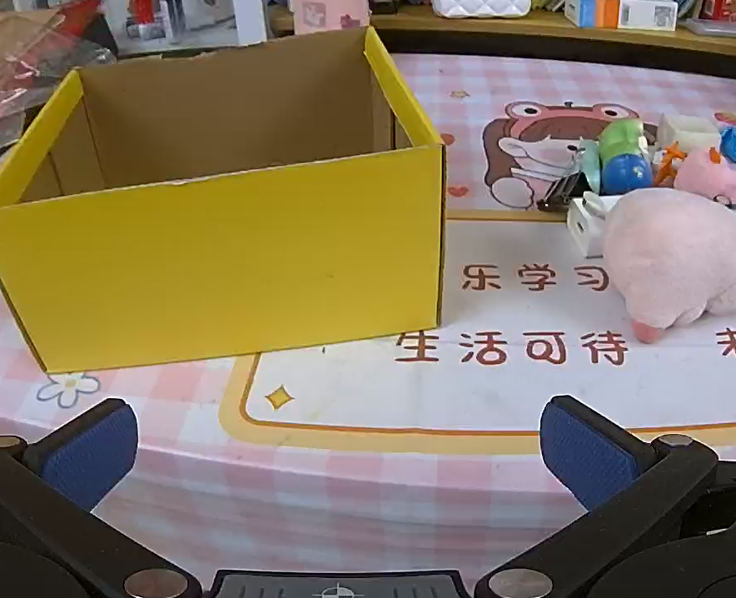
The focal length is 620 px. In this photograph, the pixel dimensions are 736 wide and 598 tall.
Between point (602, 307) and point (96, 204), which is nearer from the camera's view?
point (96, 204)

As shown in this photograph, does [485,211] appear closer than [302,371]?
No

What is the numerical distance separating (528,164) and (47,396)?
1.341 ft

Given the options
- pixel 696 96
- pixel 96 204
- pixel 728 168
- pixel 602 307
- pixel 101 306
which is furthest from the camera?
pixel 696 96

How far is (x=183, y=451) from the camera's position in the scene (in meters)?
0.302

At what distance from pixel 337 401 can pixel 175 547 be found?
15.0 cm

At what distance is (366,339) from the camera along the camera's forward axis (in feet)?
1.181

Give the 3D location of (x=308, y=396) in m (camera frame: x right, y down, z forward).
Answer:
(-0.032, 0.052, 0.330)

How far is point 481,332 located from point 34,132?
0.305 m

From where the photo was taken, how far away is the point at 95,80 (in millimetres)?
436

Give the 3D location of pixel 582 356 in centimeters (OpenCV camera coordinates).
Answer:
(12.3, 3.4, 34.1)

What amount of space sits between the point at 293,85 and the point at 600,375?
0.320 meters

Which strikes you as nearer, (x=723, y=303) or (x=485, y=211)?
(x=723, y=303)

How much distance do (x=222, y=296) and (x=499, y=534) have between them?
0.621 feet

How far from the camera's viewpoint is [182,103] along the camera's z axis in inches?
18.34

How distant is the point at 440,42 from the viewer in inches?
29.49

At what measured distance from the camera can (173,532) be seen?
1.134 ft

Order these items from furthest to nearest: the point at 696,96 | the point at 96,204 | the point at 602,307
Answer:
1. the point at 696,96
2. the point at 602,307
3. the point at 96,204

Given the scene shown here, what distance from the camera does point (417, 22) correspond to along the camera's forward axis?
0.722m

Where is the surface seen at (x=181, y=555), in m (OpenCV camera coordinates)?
(-0.118, 0.167, 0.364)

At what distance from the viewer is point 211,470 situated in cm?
30.2

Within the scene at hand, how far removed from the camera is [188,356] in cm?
34.7

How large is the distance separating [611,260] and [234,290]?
0.705 feet
